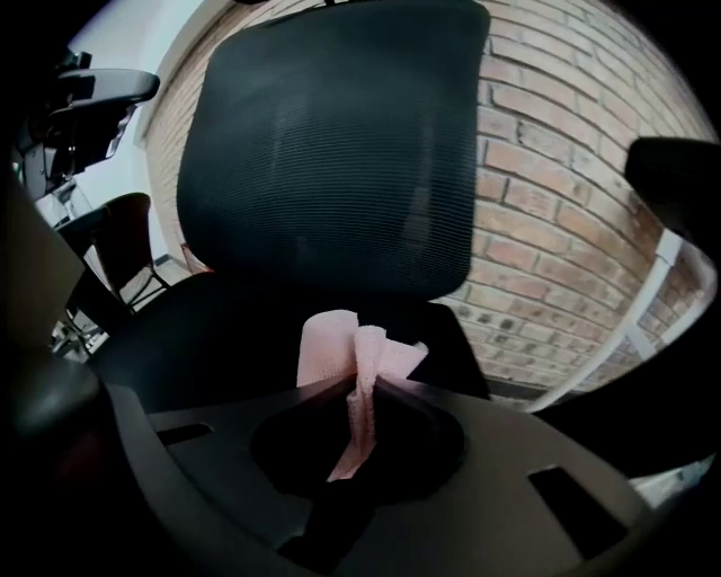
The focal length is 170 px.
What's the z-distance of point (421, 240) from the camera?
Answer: Point (421, 240) sits about 183 mm away.
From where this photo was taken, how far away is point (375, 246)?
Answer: About 200 mm from the camera.
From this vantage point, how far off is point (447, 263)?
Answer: It's roughly 194 mm from the lens.
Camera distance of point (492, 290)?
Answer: It's 345 mm away.
